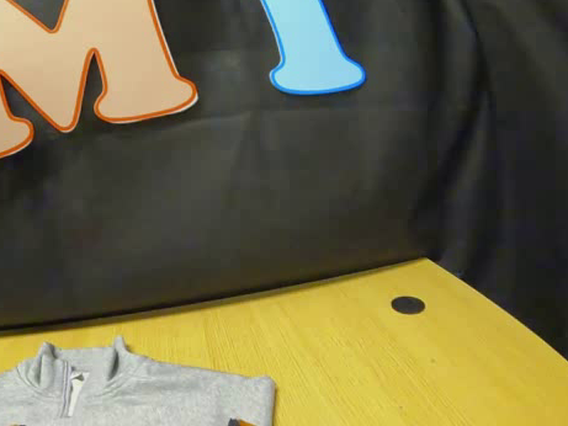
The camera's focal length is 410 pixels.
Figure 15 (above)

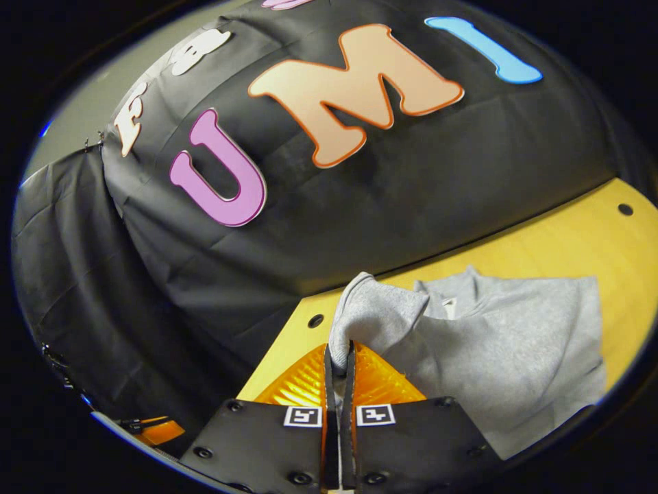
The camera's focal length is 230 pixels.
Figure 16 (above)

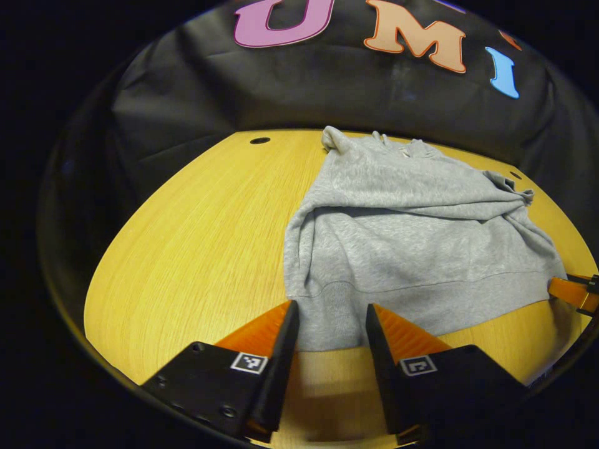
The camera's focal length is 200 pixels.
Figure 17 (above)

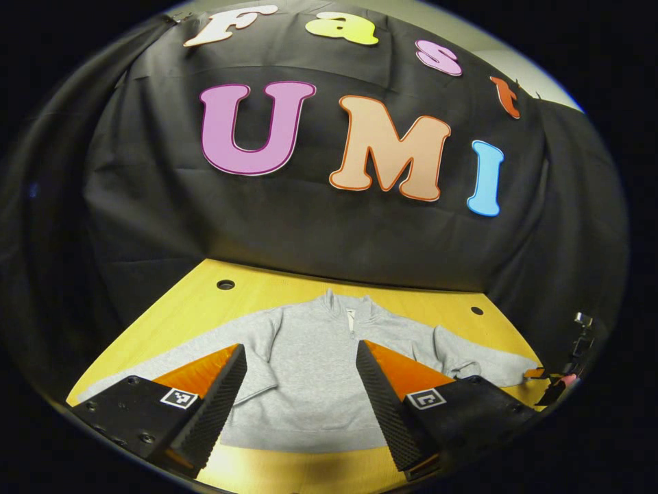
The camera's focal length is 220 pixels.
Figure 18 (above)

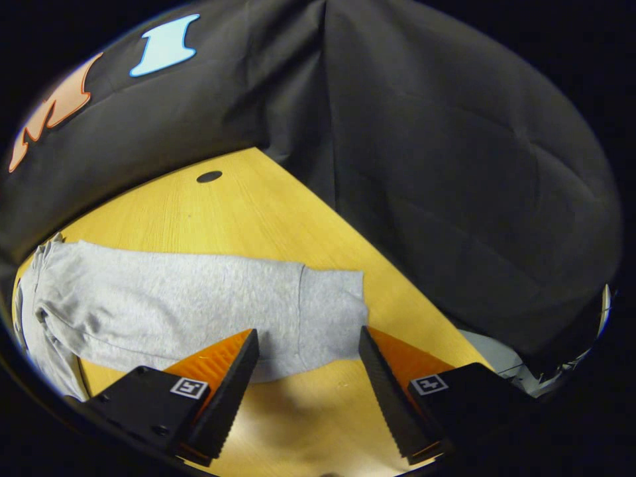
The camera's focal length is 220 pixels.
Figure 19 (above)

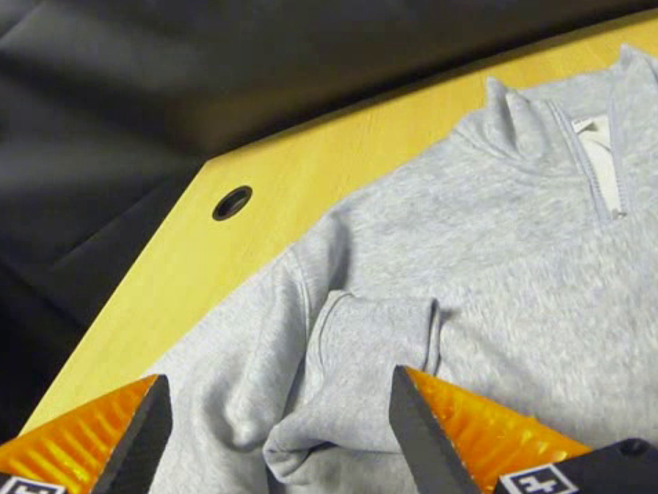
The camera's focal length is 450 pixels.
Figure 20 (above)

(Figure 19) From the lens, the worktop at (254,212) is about 28.4 centimetres away.
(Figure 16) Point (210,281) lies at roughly 63.7 centimetres from the camera.
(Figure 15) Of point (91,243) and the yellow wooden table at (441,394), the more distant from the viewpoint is point (91,243).
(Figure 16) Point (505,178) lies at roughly 30.8 centimetres from the camera.
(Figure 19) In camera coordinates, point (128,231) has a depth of 24.6 centimetres.
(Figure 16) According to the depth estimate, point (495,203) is 34.5 centimetres from the camera.
